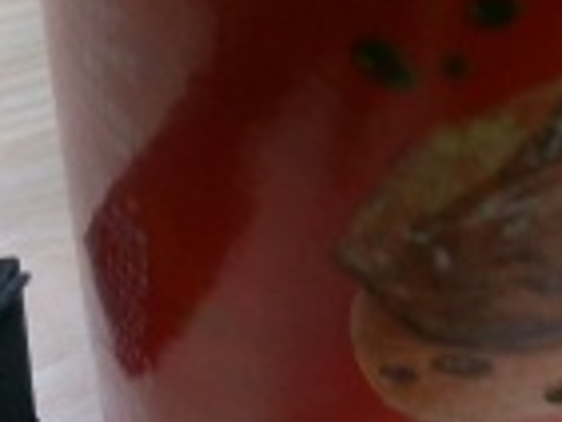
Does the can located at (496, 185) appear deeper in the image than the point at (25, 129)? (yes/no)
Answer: no
